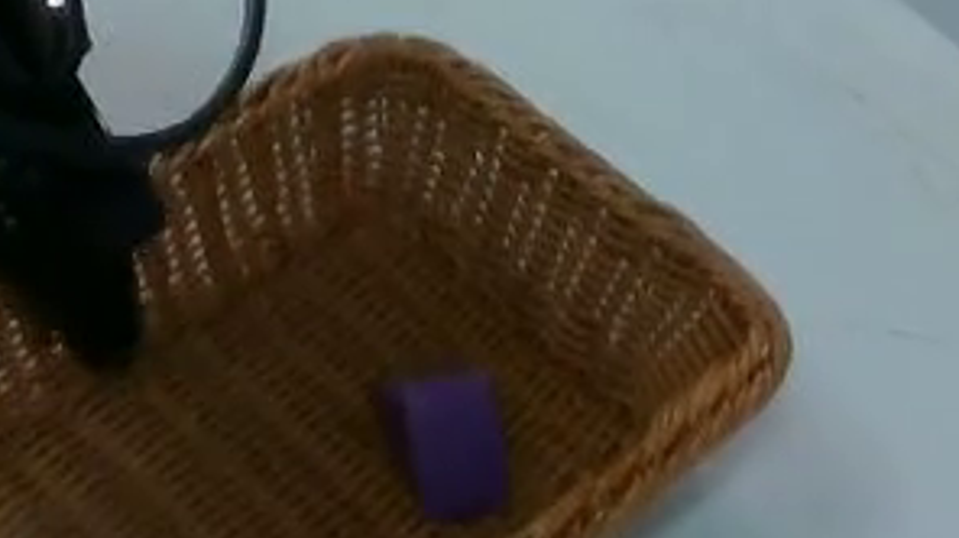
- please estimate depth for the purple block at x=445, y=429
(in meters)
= 0.619
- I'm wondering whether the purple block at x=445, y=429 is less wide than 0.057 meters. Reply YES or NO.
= YES
